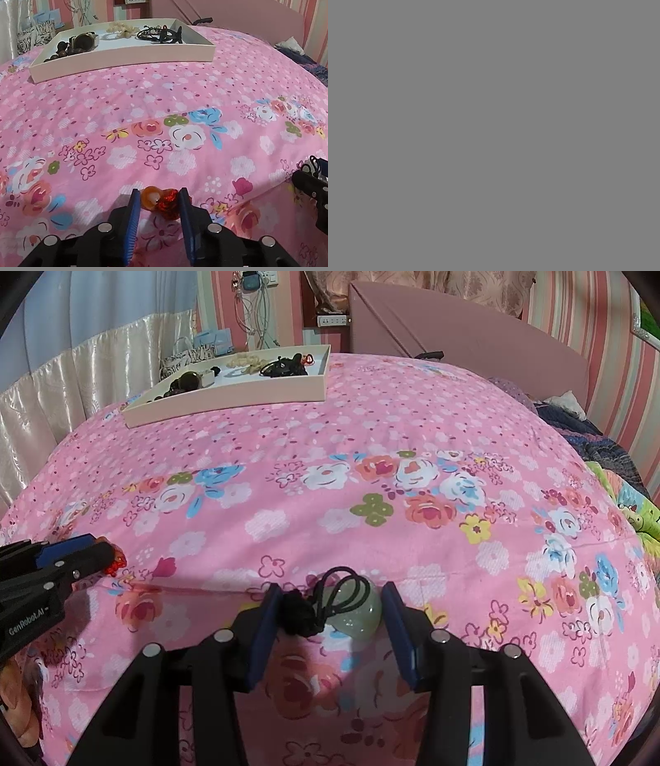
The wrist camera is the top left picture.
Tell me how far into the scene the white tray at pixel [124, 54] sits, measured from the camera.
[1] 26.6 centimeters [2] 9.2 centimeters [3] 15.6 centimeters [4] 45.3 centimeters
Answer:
[1]
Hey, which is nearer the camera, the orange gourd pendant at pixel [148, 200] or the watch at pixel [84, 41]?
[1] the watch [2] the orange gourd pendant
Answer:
[2]
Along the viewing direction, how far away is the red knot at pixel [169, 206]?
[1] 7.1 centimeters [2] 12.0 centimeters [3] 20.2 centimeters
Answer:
[2]
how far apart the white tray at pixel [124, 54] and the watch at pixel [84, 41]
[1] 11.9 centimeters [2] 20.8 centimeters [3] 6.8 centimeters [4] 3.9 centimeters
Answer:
[1]
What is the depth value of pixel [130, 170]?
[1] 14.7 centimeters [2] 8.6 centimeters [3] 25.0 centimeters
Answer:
[1]
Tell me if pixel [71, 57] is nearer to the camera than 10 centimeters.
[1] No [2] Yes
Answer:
[1]
